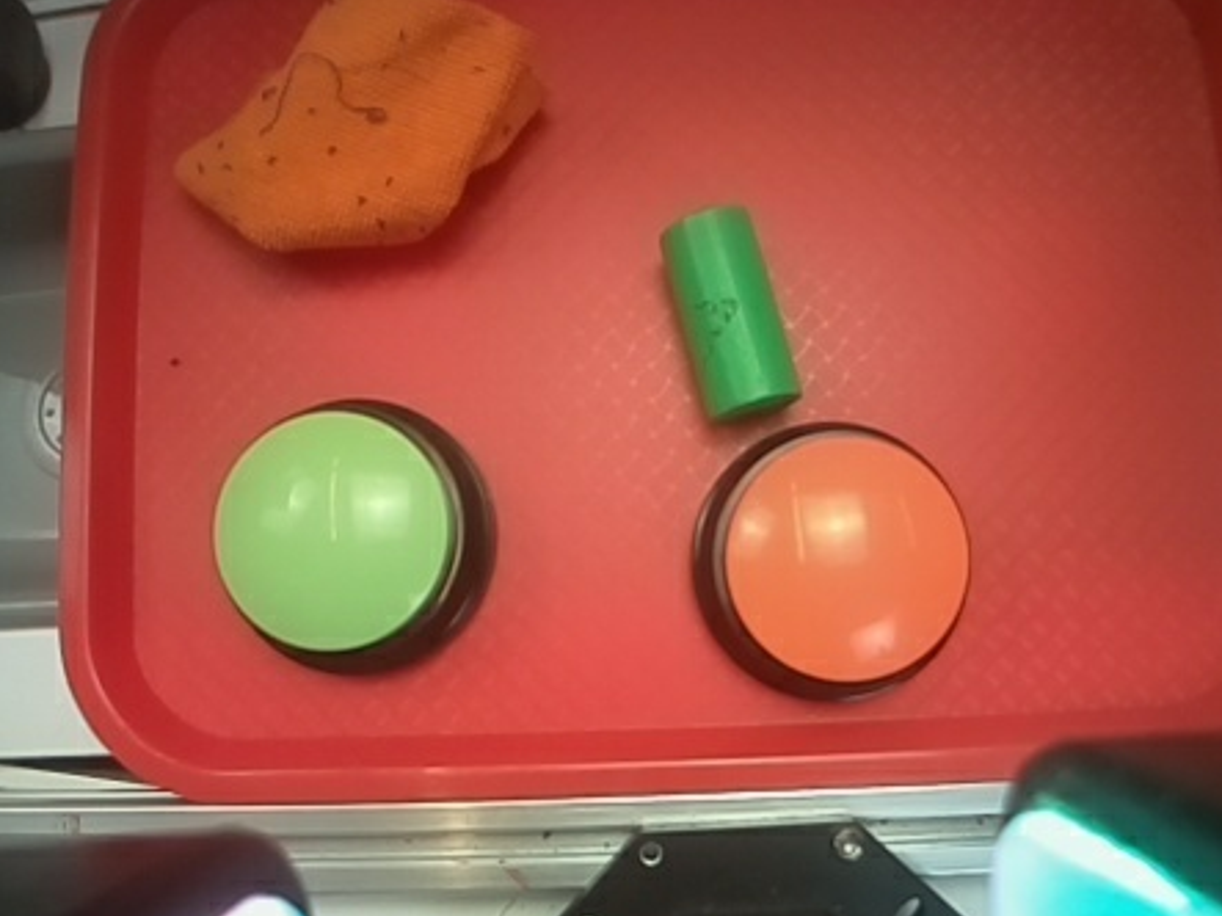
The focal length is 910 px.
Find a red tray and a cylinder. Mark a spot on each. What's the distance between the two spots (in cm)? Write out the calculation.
Red tray: pixel (988, 108), depth ≈ 30.8 cm
Cylinder: pixel (732, 326), depth ≈ 28.2 cm
Offset in the image plane ≈ 12.4 cm
Depth offset = 30.8 - 28.2 = 2.6 cm
Total distance = √(offset in the image plane² + depth offset²) = √(12.4² + 2.6²) = 12.7 cm
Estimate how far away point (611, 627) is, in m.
0.298
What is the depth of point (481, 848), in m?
0.305
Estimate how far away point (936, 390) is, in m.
0.304
